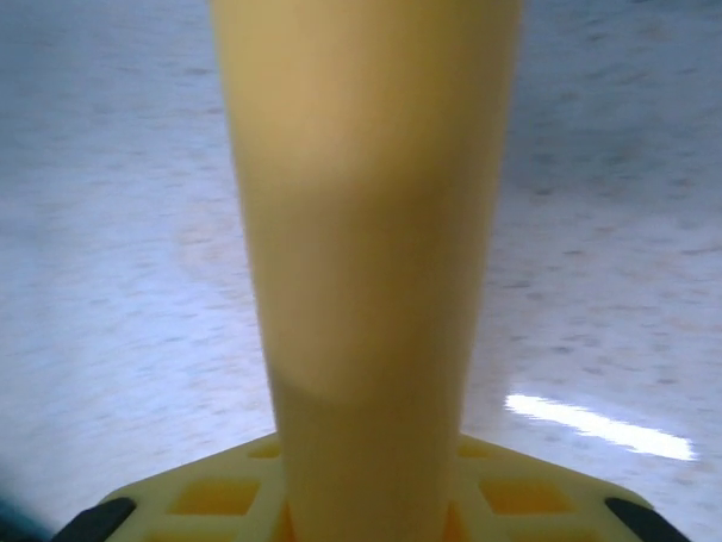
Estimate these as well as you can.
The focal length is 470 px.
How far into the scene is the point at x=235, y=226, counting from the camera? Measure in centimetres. 21 cm.
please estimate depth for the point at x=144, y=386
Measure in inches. Estimated at 10 in.
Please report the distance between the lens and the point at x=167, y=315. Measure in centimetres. That's 24 cm.
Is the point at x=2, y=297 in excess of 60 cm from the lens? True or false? false
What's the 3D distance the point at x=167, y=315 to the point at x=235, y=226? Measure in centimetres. Around 7 cm, point to point.
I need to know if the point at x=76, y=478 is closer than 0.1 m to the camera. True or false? false
